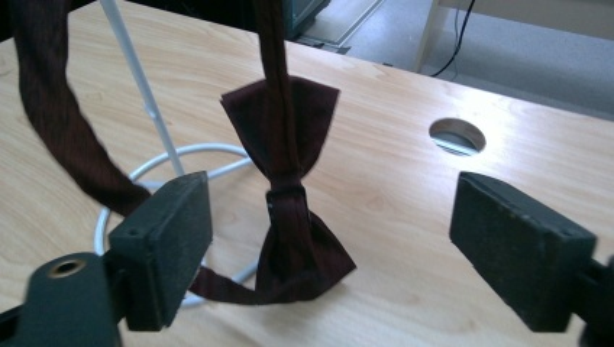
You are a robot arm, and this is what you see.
What's the depth to pixel (497, 171)?
26 cm
what depth is pixel (400, 250) at
21 cm
Could you estimate how far pixel (64, 232) is from the camera?
22 cm
depth of pixel (524, 278)
7 cm
How distant is pixel (497, 171) from pixel (385, 180)?
9 cm
Check whether the distance from the camera to pixel (152, 232) exceeds 11 cm.
no
